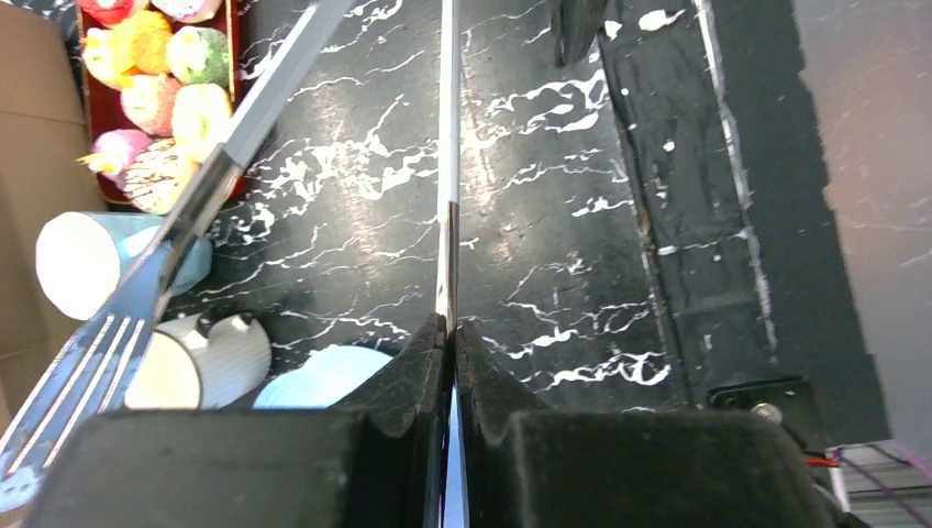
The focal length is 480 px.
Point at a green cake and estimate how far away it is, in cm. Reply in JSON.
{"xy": [199, 52], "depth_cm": 40.1}
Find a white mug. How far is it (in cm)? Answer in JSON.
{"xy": [204, 363], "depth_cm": 37.5}
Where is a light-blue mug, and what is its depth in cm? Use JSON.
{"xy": [88, 244], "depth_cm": 35.9}
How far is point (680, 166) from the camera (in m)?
0.35
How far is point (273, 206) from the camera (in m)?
0.44
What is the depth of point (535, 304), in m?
0.39
